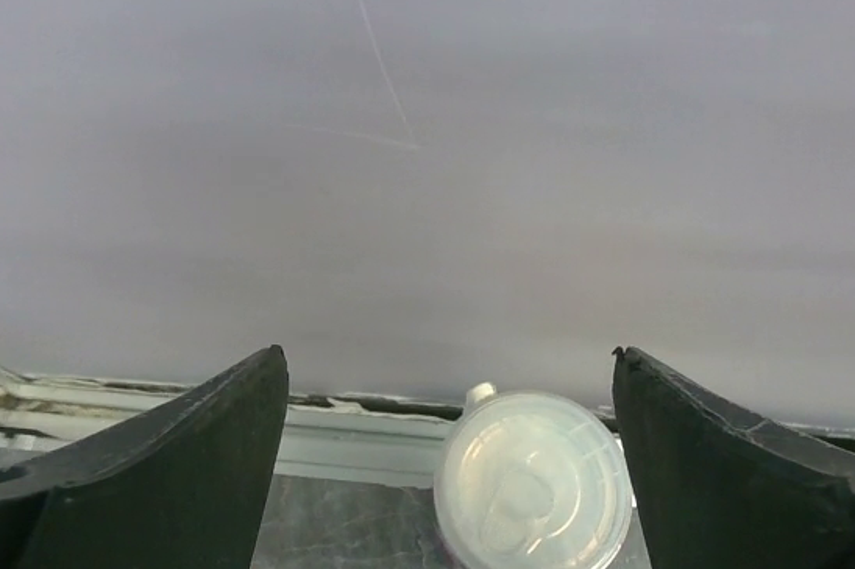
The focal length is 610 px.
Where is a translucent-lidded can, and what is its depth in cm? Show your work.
Position in the image: (534, 491)
Edges: (442, 463), (627, 524)
Size in the image = sqrt((627 - 442)^2 + (524 - 463)^2) = 195 px
Real size: about 6.3 cm
Distance from the camera = focal length * real size / size in the image = 610 * 6.3 / 195 = 19.7 cm
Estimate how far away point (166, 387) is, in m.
0.407
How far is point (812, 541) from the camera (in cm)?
6.8
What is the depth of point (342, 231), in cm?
21.5
